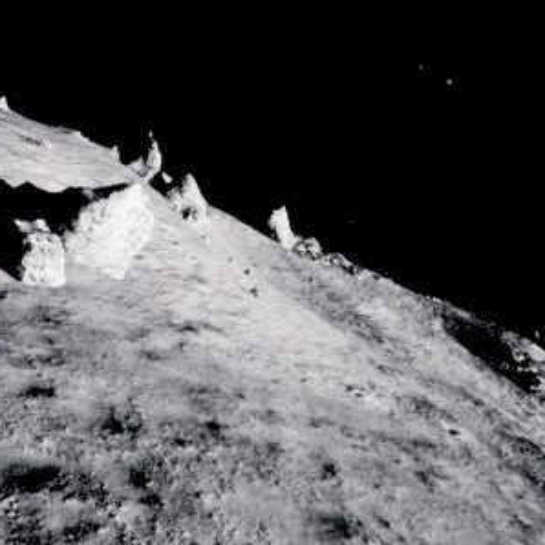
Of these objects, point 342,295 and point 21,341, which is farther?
point 342,295

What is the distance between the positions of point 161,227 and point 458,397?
15.9m

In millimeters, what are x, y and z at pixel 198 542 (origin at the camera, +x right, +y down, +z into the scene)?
(-697, 2426, 6118)

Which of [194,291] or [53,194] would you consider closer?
[53,194]

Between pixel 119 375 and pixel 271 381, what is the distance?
5.74m

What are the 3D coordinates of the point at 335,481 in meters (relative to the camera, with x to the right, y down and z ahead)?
(0.99, 3.16, 10.13)

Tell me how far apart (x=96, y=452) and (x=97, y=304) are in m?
7.05

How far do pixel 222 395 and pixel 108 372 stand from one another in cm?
261

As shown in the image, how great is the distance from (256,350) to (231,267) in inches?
332

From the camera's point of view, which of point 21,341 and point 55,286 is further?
point 55,286

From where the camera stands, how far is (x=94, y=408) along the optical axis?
8.27 m

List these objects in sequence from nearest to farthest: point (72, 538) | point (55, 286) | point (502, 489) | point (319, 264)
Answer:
point (72, 538) < point (55, 286) < point (502, 489) < point (319, 264)

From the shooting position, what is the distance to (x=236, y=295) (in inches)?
865

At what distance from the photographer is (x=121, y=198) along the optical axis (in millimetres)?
14901

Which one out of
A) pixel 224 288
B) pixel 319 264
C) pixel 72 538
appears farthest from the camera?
pixel 319 264

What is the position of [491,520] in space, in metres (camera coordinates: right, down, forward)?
(4.16, 4.54, 12.43)

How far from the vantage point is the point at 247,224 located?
55062mm

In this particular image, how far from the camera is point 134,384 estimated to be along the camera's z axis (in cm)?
999

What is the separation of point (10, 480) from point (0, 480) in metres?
0.09

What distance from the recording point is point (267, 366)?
16.1 m

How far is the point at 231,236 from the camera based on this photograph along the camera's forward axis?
46.5m

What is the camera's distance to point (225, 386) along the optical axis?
41.4ft

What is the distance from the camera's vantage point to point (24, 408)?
7.19m
